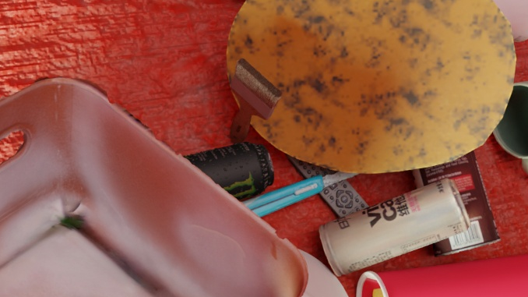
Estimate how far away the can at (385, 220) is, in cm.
67.9
